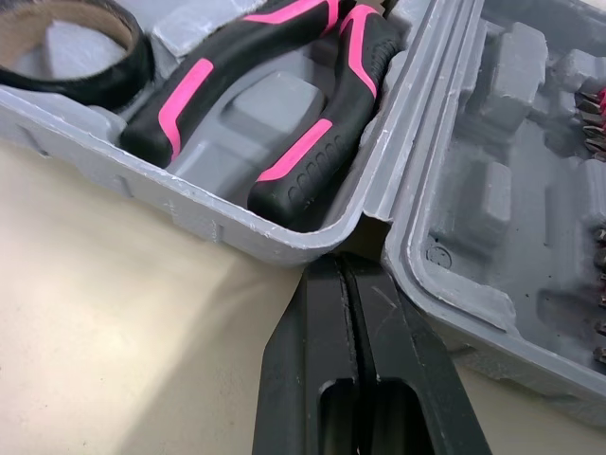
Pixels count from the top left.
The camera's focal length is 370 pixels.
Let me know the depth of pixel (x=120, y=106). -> 10.0cm.
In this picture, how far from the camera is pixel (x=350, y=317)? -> 6.9cm.
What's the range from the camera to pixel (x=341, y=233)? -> 7.5cm.
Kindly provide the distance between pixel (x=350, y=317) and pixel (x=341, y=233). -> 1.6cm.
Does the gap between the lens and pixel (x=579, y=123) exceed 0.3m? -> No.
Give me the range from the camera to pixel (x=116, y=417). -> 7.5cm.
